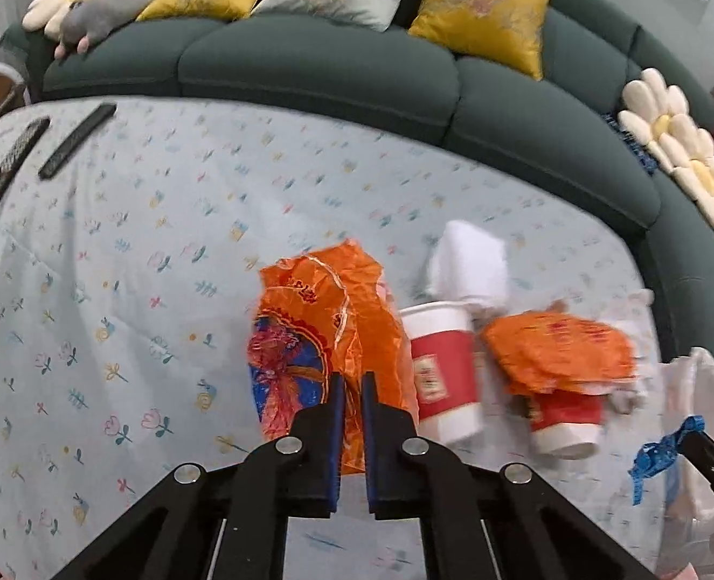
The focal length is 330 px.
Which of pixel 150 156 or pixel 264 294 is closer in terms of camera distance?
pixel 264 294

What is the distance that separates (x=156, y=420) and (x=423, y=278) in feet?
0.748

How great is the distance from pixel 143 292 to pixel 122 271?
0.107ft

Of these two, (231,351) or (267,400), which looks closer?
(267,400)

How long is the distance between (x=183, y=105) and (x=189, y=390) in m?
0.368

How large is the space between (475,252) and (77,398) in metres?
0.332

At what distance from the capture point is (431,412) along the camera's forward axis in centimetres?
18.1

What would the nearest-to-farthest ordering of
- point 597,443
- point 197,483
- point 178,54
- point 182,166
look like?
1. point 197,483
2. point 597,443
3. point 182,166
4. point 178,54

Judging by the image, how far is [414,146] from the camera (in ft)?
1.208

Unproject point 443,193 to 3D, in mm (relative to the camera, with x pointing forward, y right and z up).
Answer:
(332, 92, 102)

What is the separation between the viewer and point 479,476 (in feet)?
0.226

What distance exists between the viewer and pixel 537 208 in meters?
0.357

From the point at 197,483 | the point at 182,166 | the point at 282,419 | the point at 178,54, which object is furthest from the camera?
the point at 178,54

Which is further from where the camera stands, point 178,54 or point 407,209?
point 178,54

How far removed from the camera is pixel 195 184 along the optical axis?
0.279m

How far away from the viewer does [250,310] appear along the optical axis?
22.8 cm

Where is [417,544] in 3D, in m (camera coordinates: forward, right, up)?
(0.164, 0.039, -0.163)

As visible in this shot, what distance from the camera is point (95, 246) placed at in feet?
0.742

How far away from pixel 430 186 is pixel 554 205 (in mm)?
185

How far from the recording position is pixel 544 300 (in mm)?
284

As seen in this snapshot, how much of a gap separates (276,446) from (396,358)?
0.076 metres

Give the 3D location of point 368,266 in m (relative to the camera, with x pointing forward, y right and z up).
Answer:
(0.164, 0.006, 0.012)

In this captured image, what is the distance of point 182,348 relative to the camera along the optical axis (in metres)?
0.203
